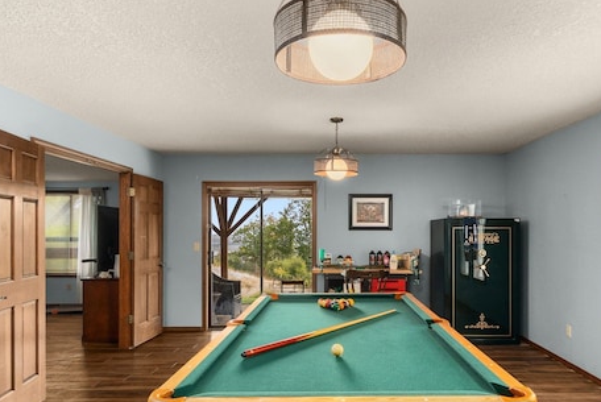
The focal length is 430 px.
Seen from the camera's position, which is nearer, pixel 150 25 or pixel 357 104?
pixel 150 25

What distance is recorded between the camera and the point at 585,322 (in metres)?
3.62

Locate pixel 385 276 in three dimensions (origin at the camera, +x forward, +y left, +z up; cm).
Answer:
(513, -105, -92)

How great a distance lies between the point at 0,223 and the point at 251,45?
197cm

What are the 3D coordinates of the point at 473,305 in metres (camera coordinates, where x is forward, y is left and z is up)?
(4.75, -2.02, -1.21)

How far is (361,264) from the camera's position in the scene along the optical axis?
18.5ft

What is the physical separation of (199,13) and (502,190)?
4.74 metres

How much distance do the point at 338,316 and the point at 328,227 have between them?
299cm

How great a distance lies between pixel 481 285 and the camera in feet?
15.6

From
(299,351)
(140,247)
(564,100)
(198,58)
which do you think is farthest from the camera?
(140,247)

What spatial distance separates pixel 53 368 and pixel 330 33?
4.43 m

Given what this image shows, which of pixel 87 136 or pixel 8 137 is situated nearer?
pixel 8 137

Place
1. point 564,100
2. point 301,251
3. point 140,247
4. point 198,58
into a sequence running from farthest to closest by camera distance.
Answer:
point 301,251
point 140,247
point 564,100
point 198,58

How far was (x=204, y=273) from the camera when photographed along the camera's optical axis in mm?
5811

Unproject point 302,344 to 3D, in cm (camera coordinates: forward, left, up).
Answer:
(209, -1, -71)

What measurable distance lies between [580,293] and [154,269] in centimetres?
478

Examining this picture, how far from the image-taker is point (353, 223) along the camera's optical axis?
18.7 ft

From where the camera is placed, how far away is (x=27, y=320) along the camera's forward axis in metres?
3.18

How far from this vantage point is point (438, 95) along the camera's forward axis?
326cm

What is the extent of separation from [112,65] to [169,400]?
2194 mm

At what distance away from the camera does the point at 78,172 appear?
6863 millimetres

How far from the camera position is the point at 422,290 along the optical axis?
5.51 metres

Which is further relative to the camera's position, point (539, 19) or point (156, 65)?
point (156, 65)
